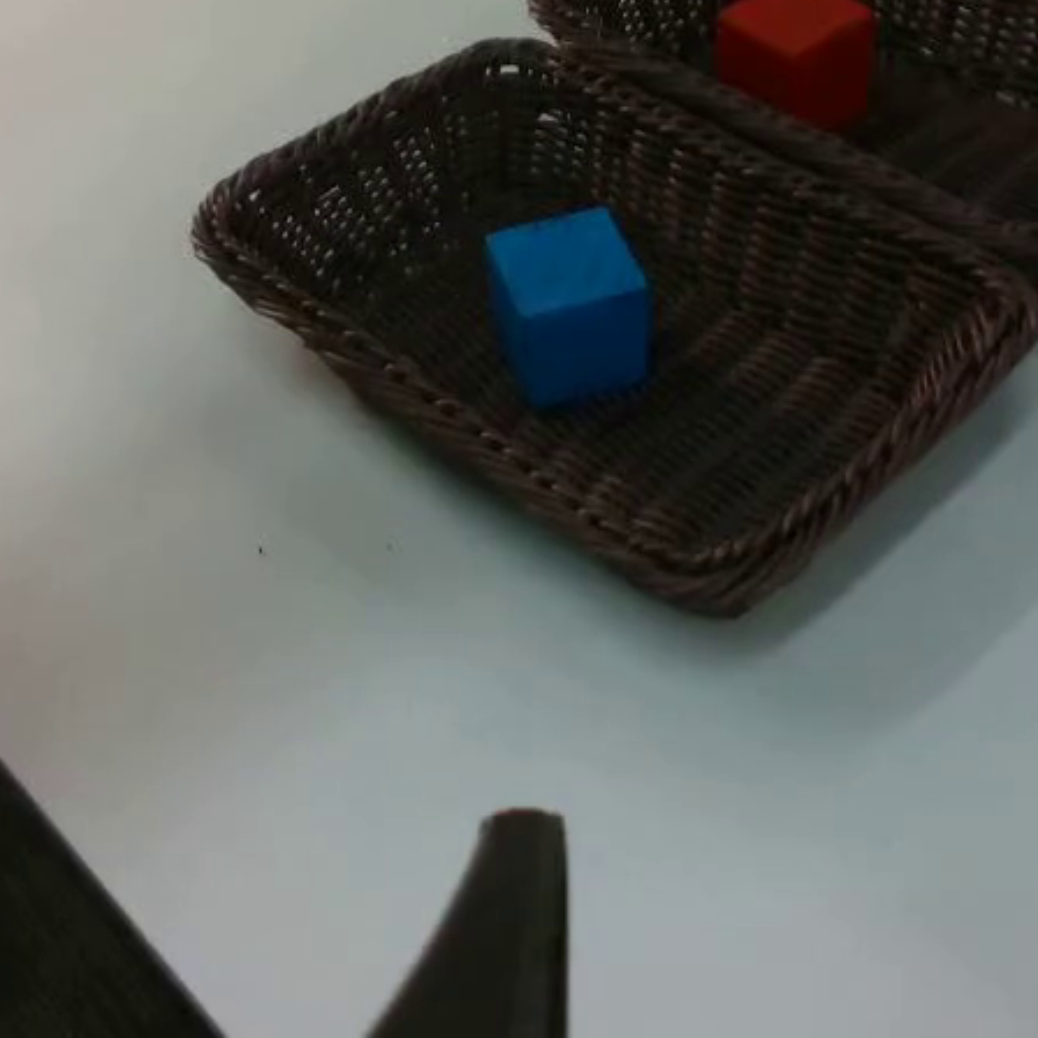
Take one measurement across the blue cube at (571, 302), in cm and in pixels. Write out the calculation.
Real size ≈ 6.8 cm
Opposite edges: (551, 219), (595, 395)
Apparent size = √((595 - 551)² + (395 - 219)²) = 181 px
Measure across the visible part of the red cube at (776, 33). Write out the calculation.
Real size ≈ 7.2 cm
Opposite edges: (725, 8), (868, 79)
Apparent size = √((868 - 725)² + (79 - 8)²) = 160 px
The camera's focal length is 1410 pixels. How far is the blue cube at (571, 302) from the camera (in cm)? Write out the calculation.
Distance = focal length · real size / apparent size = 1410 · 6.8 / 181 = 53.0 cm
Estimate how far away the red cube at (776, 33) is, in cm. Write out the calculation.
Distance = focal length · real size / apparent size = 1410 · 7.2 / 160 = 63.5 cm
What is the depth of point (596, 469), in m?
0.524
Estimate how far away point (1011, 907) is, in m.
0.413
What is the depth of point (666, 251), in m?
0.599
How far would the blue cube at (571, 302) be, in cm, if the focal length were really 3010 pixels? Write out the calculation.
Distance = focal length · real size / apparent size = 3010 · 6.8 / 181 = 113.1 cm
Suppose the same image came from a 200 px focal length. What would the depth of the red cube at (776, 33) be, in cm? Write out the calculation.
Distance = focal length · real size / apparent size = 200 · 7.2 / 160 = 9.0 cm
